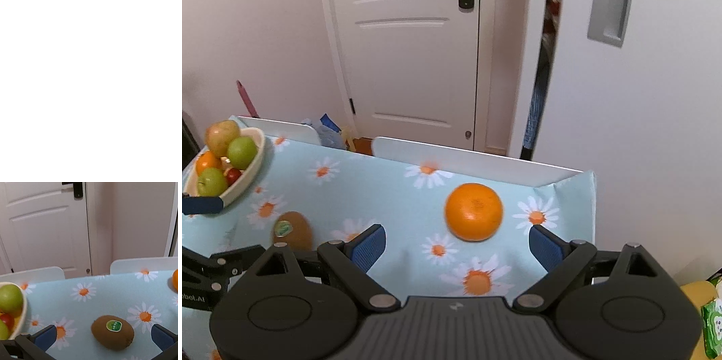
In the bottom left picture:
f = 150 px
I need the width of the brown kiwi at (112, 332).
0.062m
Pick the nearer of the brown kiwi at (112, 332) and the blue daisy tablecloth at (106, 293).
The brown kiwi
